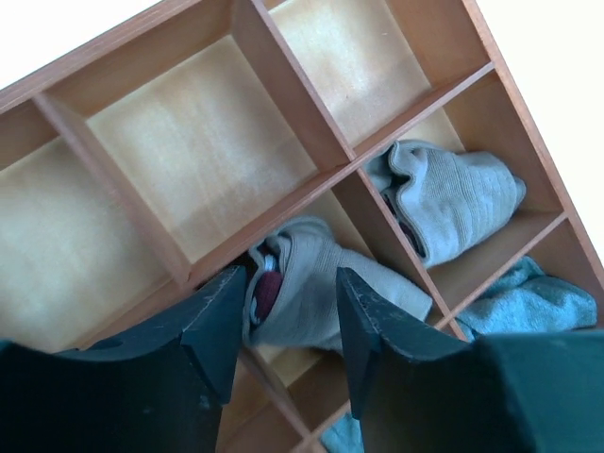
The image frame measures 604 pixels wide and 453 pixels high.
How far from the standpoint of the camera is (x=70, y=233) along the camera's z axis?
0.546ft

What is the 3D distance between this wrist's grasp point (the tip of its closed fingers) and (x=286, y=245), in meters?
0.01

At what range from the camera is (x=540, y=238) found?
0.18 metres

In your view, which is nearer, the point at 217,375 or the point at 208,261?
the point at 217,375

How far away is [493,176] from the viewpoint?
0.612 feet

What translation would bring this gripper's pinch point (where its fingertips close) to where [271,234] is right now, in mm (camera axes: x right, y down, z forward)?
(-8, -15, 6)

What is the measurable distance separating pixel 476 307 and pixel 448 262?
1.06 inches

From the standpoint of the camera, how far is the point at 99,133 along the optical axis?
167 mm

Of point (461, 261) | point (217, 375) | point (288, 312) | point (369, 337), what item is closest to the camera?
point (369, 337)

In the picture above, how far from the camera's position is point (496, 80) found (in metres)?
0.17

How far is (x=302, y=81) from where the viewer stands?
0.15 metres

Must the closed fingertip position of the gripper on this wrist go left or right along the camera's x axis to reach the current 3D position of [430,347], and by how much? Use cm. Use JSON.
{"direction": "right", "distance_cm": 2.9}

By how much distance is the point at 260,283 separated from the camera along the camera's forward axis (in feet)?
0.49

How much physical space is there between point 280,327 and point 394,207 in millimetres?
77

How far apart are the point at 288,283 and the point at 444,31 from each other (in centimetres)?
14.4

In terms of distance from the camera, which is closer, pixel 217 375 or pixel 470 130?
pixel 217 375

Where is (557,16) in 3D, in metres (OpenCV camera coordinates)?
(0.160, -0.136, 0.232)

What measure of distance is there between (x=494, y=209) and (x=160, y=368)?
17.3 cm

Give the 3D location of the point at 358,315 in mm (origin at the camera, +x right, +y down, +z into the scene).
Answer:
(16, 25, 112)

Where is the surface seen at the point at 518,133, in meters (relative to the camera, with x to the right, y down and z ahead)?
(0.105, -0.048, 0.180)

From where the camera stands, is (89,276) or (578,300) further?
(578,300)

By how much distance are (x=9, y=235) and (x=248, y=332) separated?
0.11 m

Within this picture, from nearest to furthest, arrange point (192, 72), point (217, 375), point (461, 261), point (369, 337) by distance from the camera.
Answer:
point (369, 337) → point (217, 375) → point (192, 72) → point (461, 261)

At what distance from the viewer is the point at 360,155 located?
155 mm

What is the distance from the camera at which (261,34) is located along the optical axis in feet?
0.49

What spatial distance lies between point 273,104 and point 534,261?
18.3 cm

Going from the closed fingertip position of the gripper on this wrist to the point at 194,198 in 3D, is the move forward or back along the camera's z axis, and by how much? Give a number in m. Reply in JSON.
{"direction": "forward", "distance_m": 0.030}
